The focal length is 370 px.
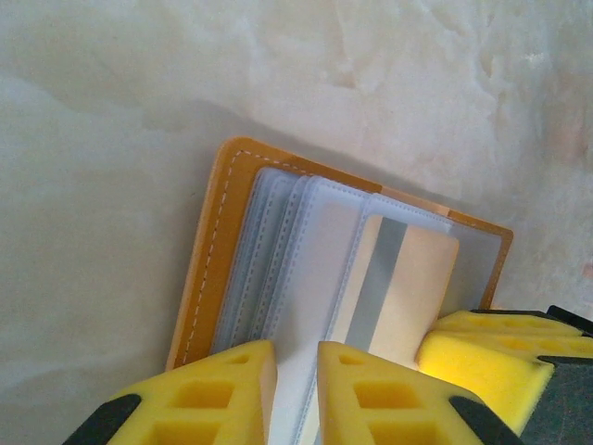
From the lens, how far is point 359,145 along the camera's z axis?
118 mm

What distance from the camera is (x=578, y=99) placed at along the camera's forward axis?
0.748 ft

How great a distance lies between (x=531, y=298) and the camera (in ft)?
0.783

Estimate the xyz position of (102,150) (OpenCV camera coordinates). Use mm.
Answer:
(-38, -15, 74)

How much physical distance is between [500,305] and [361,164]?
0.149 metres

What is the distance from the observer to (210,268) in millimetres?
86

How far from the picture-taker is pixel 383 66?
11.8cm

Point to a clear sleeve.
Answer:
(306, 268)

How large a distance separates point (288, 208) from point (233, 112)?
0.028m

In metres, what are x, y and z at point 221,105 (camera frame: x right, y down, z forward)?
(-0.017, -0.029, 0.088)

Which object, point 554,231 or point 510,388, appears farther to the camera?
point 554,231

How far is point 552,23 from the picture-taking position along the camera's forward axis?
0.187 meters

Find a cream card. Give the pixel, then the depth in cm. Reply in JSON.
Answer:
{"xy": [408, 278], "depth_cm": 11.8}

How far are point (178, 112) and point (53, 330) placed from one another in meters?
0.053

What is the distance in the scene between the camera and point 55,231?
71 mm

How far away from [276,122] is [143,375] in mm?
72

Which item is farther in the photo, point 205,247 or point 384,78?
point 384,78

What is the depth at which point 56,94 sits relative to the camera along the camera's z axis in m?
0.068

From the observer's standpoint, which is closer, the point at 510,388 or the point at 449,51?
the point at 510,388
